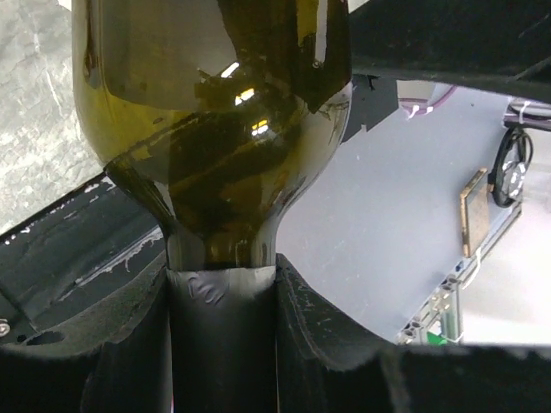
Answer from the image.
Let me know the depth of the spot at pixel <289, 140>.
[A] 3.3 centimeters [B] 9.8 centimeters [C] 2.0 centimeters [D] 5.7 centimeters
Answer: [B]
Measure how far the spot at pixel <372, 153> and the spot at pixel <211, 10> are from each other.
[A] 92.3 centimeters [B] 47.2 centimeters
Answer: [B]
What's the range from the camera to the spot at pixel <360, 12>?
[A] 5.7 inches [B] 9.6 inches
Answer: [A]
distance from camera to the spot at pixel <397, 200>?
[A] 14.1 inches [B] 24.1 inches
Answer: [B]
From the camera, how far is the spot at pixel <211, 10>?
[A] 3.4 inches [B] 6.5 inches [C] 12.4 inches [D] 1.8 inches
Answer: [A]
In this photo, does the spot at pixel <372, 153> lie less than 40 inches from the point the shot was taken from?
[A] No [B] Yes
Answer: [B]
